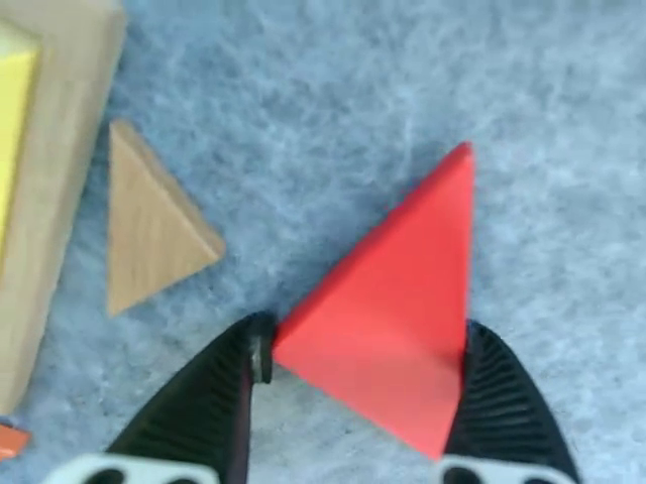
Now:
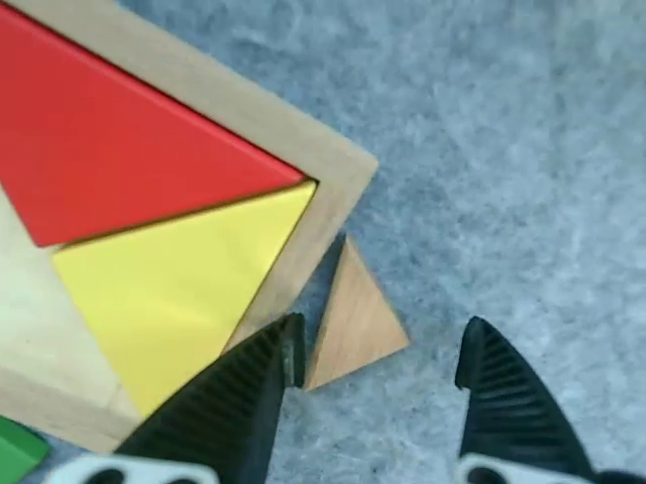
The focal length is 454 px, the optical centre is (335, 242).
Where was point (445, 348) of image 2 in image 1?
[276, 266]
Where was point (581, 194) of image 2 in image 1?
[413, 66]
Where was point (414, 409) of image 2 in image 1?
hidden
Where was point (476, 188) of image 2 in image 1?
[278, 58]
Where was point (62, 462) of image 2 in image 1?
out of view
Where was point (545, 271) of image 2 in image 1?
[381, 174]
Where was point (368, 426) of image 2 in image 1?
hidden
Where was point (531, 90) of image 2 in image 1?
out of view
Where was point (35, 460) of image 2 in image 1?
out of view
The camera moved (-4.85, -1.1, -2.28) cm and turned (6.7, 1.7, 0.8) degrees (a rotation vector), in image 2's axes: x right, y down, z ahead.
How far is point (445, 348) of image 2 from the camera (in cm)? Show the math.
In image 1: (276, 266)
Lens distortion: small
With the camera's turn undone = (276, 266) rotated by (-6.7, -1.7, -0.8) degrees = (262, 321)
Shift in x = 262 - 445 = -183 px
Pixels from centre = 262 - 335 = -73 px
Depth = (focal length × move right - pixels from centre × move ahead) / shift = (454 × (-4.85) - (-73) × (-2.28)) / (-183) = (-2201.9 - 166.44) / (-183) = -2368.34 / (-183) = 12.9 cm
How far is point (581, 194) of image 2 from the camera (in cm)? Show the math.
In image 1: (413, 66)
Lens distortion: small
With the camera's turn undone = (413, 66) rotated by (-6.7, -1.7, -0.8) degrees = (395, 124)
Shift in x = 395 - 581 = -186 px
Pixels from centre = 395 - 335 = 60 px
Depth = (focal length × move right - pixels from centre × move ahead) / shift = (454 × (-4.85) - 60 × (-2.28)) / (-186) = (-2201.9 - (-136.8)) / (-186) = -2065.1 / (-186) = 11.1 cm
